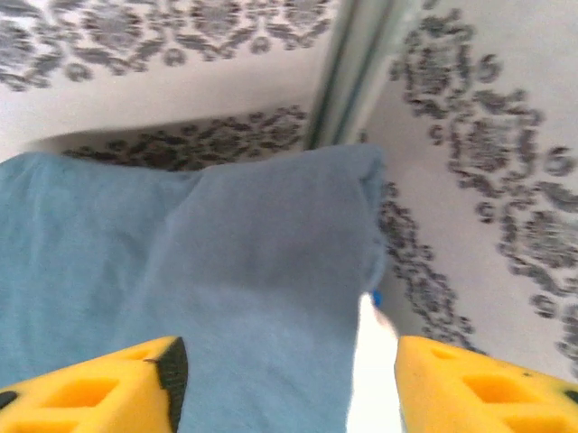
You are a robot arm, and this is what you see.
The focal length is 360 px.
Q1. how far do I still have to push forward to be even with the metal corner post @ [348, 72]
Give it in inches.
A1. The metal corner post @ [348, 72] is 9.1 in ahead.

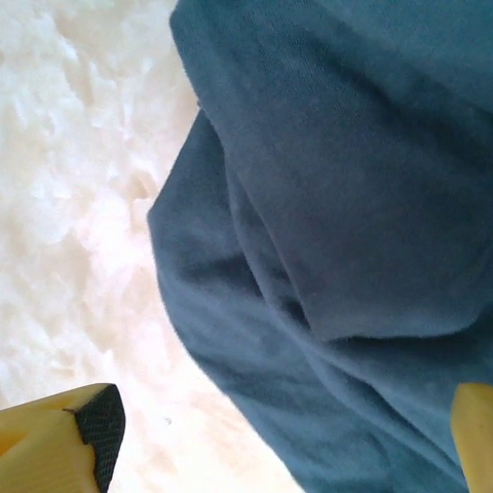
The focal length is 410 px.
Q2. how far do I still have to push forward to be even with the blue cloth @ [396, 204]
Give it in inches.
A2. The blue cloth @ [396, 204] is 1.4 in ahead.

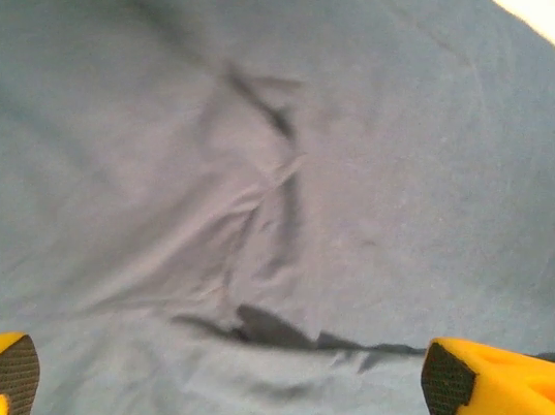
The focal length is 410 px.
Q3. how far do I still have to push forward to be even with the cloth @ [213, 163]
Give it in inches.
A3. The cloth @ [213, 163] is 4.7 in ahead.

